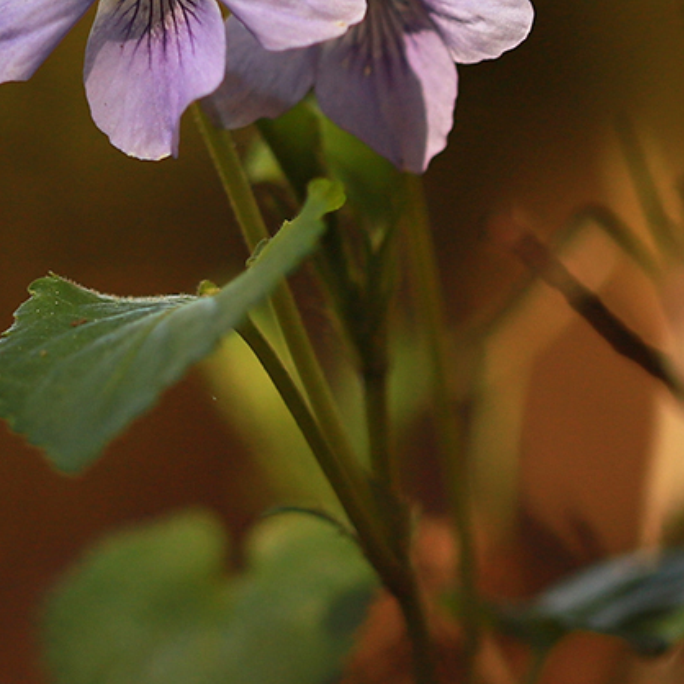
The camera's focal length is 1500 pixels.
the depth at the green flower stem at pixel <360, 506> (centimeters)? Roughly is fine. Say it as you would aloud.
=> Nine centimetres.
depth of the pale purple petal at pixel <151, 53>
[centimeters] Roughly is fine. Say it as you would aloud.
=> Eight centimetres.
